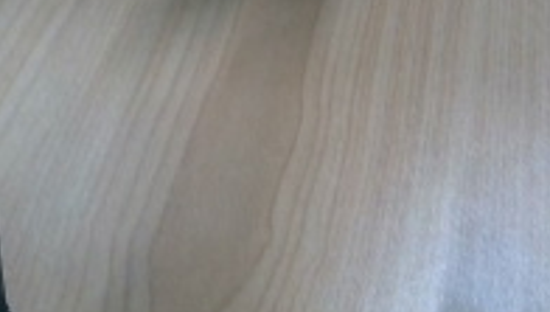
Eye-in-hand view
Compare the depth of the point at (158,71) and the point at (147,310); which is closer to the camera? the point at (147,310)
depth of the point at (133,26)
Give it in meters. about 0.151 m
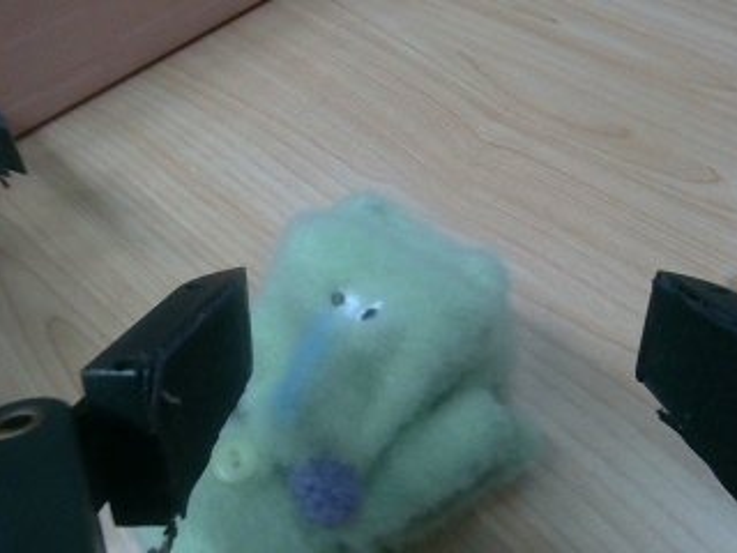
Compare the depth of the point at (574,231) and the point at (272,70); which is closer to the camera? the point at (574,231)
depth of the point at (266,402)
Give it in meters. about 0.119 m
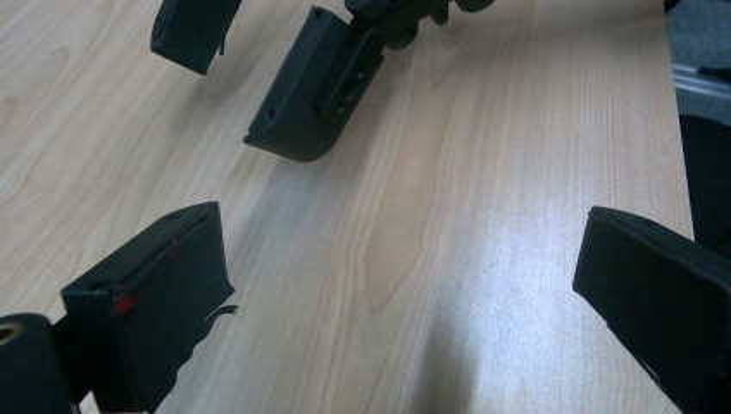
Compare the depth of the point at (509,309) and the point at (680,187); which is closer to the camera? the point at (509,309)
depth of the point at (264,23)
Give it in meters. about 0.232 m
